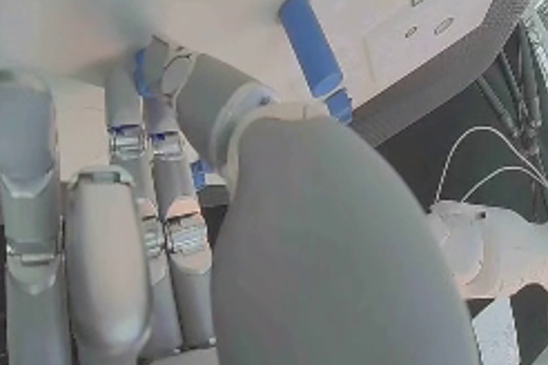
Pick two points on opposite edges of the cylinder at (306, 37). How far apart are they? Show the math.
Actual size ≈ 4.1 cm
Endpoints: (290, 0), (331, 93)
Apparent size = √((331 − 290)² + (93 − 0)²) = 102 px
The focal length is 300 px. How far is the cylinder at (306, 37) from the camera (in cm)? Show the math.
Depth = focal length × actual size / apparent size = 300 × 4.1 / 102 = 12.1 cm
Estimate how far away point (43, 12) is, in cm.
9.0
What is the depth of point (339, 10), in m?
0.168
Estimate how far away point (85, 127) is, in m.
0.167
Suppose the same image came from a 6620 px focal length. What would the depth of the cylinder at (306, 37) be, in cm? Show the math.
Depth = focal length × actual size / apparent size = 6620 × 4.1 / 102 = 266.1 cm
